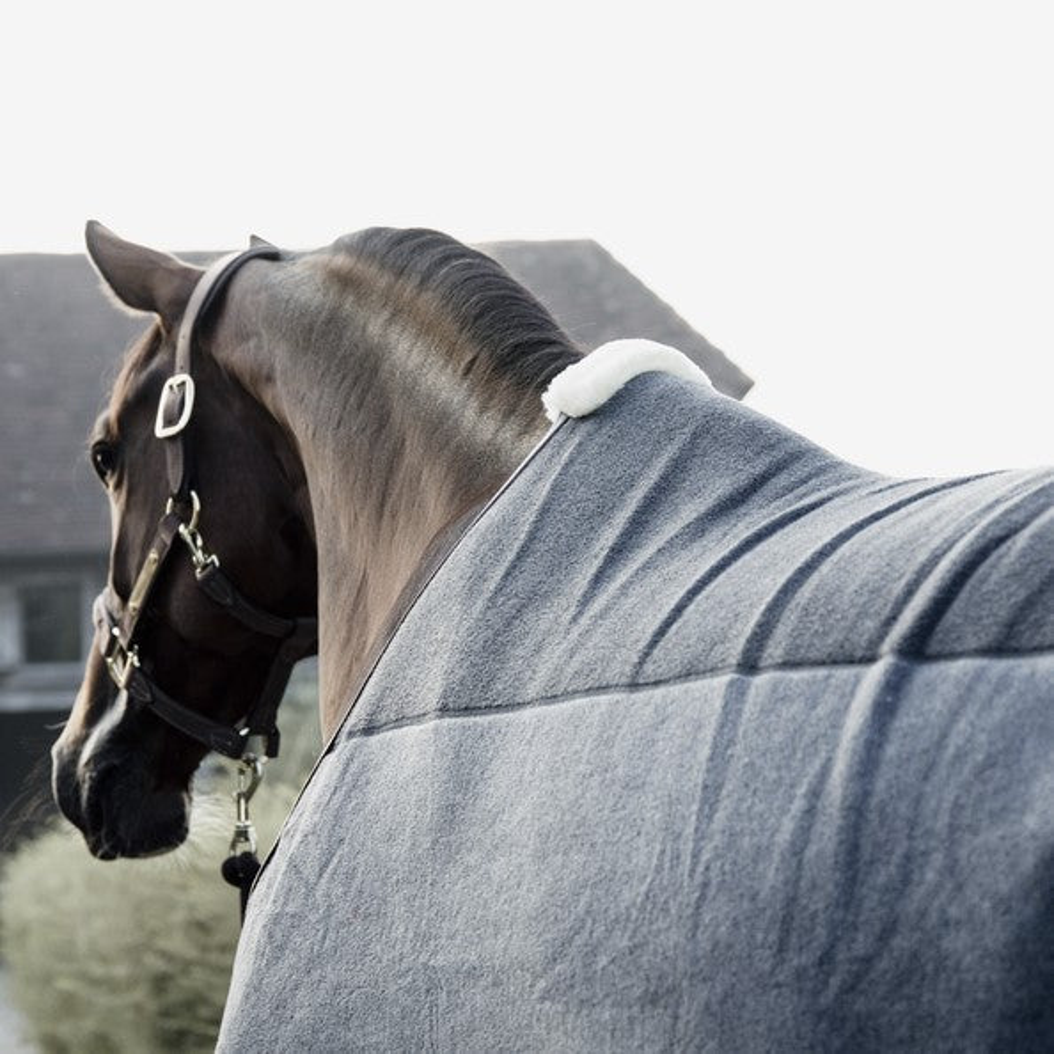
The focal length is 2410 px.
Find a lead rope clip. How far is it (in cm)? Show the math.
Pixel: (243, 827)
Endpoints: (242, 920), (251, 751)
Span in the image = sqrt((251 - 242)^2 + (920 - 751)^2) = 169 px
Actual span: about 16.3 cm
Depth = focal length * actual span / span in the image = 2410 * 16.3 / 169 = 232.4 cm
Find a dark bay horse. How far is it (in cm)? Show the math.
Pixel: (293, 479)
Endpoints: (75, 820), (448, 240)
Span in the image = sqrt((448 - 75)^2 + (820 - 240)^2) = 690 px
Actual span: about 63.3 cm
Depth = focal length * actual span / span in the image = 2410 * 63.3 / 690 = 221.1 cm
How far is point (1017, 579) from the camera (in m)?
1.395
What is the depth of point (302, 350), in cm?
219.8
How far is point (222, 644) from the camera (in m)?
2.312
